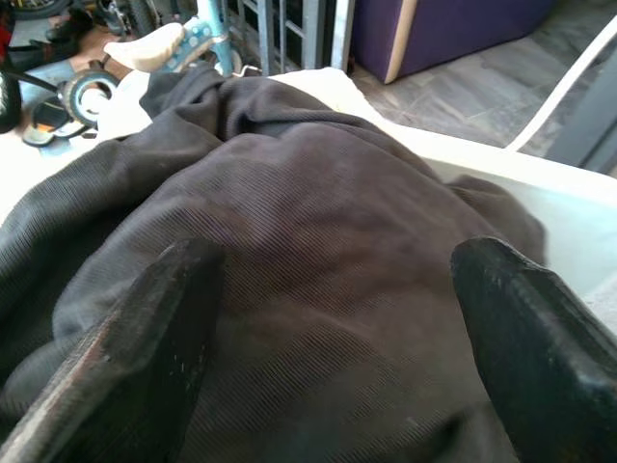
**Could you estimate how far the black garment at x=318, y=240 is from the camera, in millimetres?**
about 121 mm

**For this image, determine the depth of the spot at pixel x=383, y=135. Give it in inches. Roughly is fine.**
about 7 in

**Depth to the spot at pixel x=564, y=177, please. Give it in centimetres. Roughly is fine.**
about 23 cm

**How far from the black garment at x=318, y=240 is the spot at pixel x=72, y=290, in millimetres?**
about 70 mm

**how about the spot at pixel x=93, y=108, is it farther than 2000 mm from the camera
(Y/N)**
N

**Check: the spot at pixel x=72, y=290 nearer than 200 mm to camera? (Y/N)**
Y

